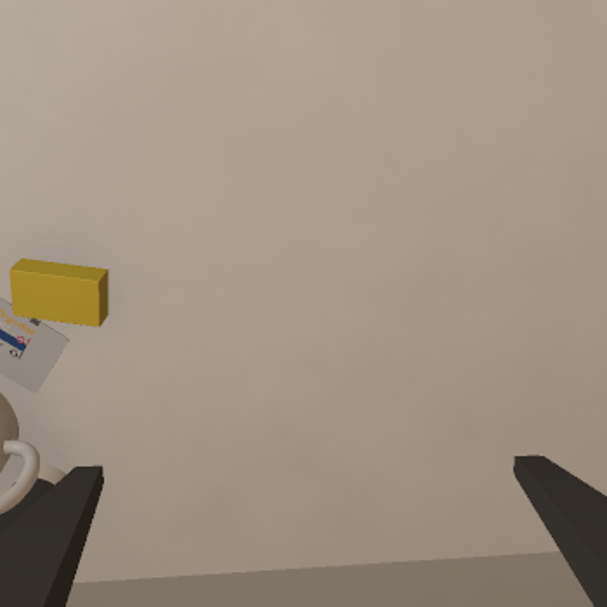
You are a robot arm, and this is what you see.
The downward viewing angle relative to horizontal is 63°.
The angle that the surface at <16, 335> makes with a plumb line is 90°.
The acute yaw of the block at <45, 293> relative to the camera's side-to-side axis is 6°.
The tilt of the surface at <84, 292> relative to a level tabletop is 0°.
